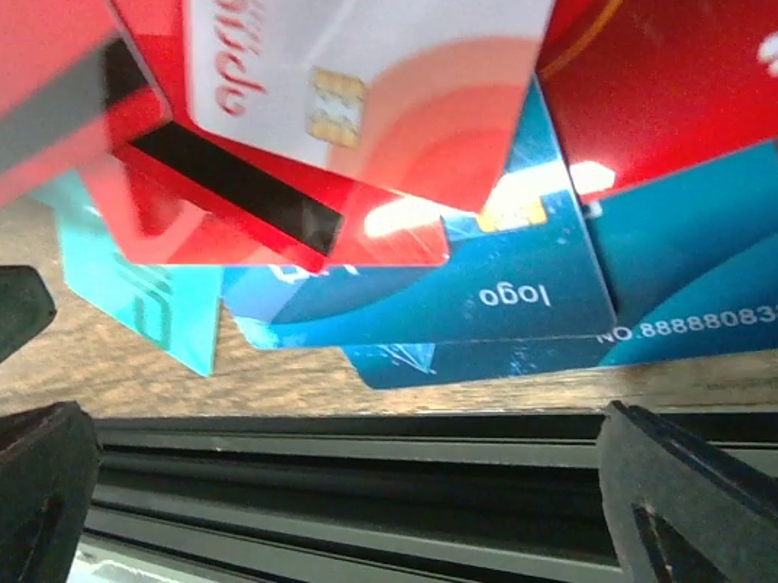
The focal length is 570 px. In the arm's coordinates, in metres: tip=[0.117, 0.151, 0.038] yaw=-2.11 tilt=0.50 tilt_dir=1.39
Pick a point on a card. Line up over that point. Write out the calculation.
Card: pixel (504, 286)
Spot straight below the gripper: (408, 337)
Error right in the image ≈ 0.016 m
Error up in the image ≈ 0.020 m
Image right, in the arm's axes = (cos(yaw), sin(yaw)) = (cos(-2.11), sin(-2.11)) = (-0.513, -0.858)
Image up, in the arm's axes = (-sin(yaw), cos(yaw)) = (0.858, -0.513)
Move = error right × image right + error up × image up = 0.016 × (-0.513, -0.858) + 0.020 × (0.858, -0.513) = (0.009, -0.024) m
Goal = tip + move = (0.117, 0.151) + (0.009, -0.024) = (0.126, 0.127) m
Distance to move = √(0.009² + (-0.024)²) = 0.026 m
Lined up before moving (within 0.02 m)? 0.026 ≥ 0.02, so no
